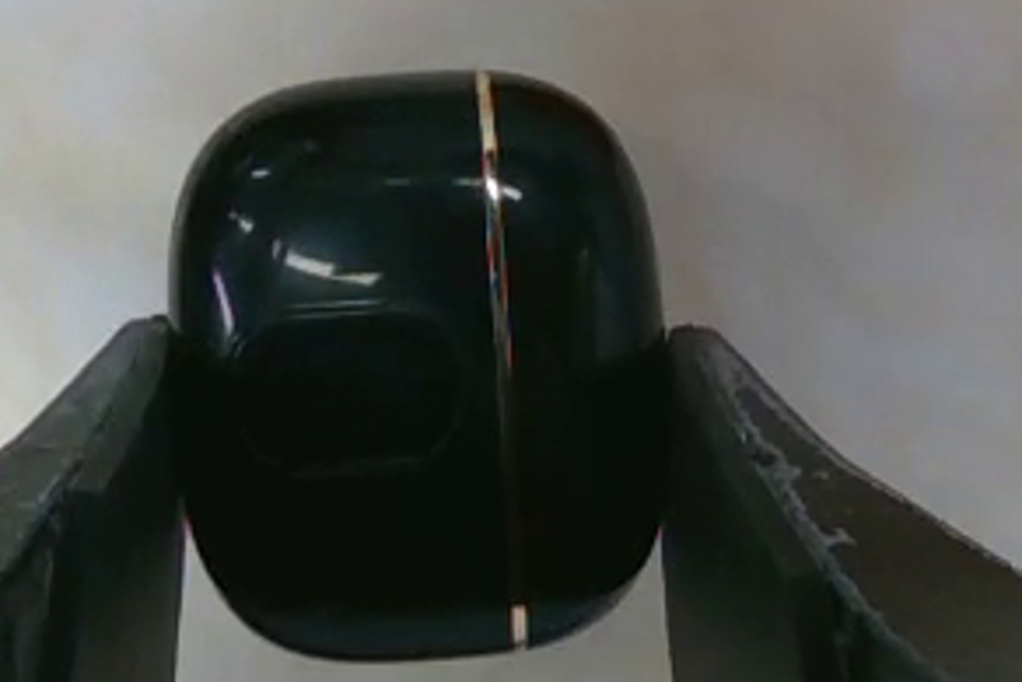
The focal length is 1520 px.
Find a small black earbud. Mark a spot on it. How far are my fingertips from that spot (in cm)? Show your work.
Where the fingertips would meet: pixel (440, 366), depth: about 14.9 cm
Small black earbud: pixel (411, 243), depth: about 12.8 cm
Ahead = object depth - fingertip depth = 12.8 - 14.9 = -2.1 cm
Right of the fingertips: about -0.2 cm
Down from the fingertips: about -1.3 cm
Straight-line distance = sqrt(ahead^2 + right^2 + down^2) = sqrt((-2.1)^2 + (-0.2)^2 + (-1.3)^2) = 2.5 cm
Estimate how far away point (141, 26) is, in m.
0.175
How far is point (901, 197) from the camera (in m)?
0.183
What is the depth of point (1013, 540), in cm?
18.8
